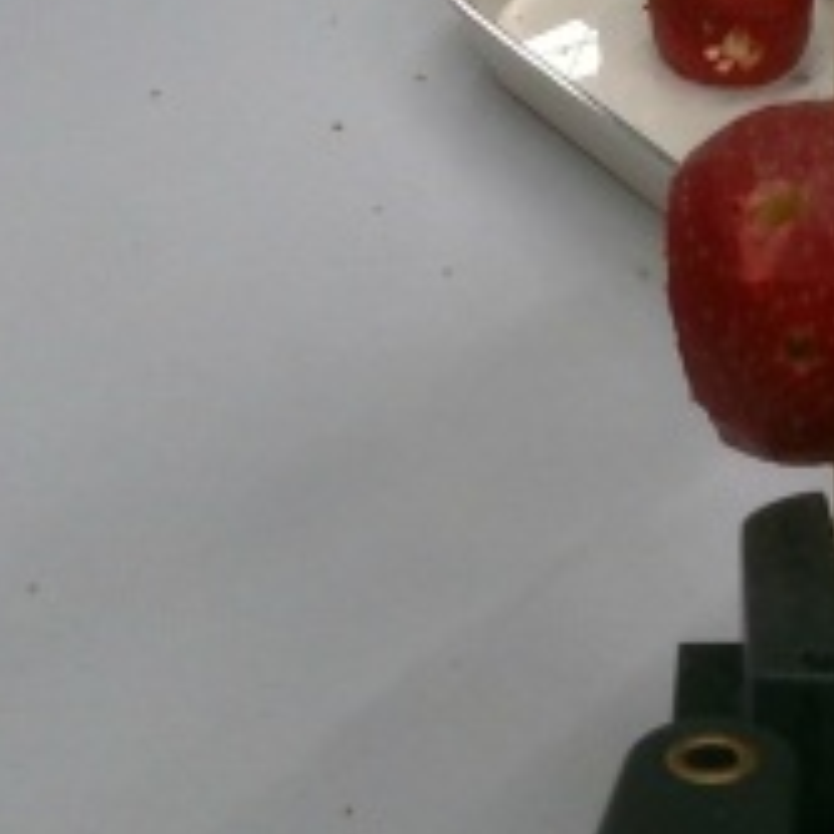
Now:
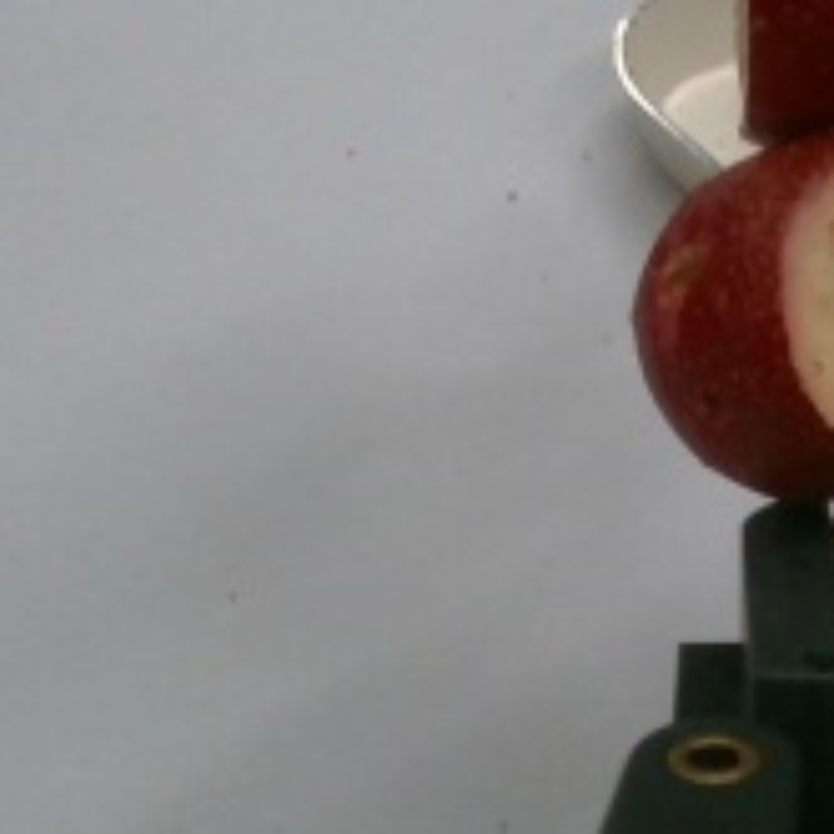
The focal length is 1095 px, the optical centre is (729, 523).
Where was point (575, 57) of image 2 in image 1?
out of view
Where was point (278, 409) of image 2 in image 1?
[83, 381]
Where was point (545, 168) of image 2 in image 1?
[373, 94]
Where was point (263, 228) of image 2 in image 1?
[58, 184]
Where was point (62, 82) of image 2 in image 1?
out of view
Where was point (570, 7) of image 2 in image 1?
out of view
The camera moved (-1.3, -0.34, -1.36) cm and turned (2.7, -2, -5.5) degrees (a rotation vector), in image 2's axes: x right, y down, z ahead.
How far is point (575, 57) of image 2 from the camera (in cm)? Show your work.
In image 1: out of view, so can't triangulate
Depth ≈ 23.1 cm
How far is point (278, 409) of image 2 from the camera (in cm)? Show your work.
In image 1: (83, 381)
Lens distortion: small
With the camera's turn undone = (83, 381) rotated by (-2.7, 2, 5.5) degrees = (151, 378)
Shift in x = 151 - 278 = -127 px
Pixels from centre = 151 - 729 = -578 px
Depth = (focal length * move right - pixels from centre * move ahead) / shift = (1095 * (-1.3) - (-578) * (-1.36)) / (-127) = (-1423.5 - 786.08) / (-127) = -2209.58 / (-127) = 17.4 cm
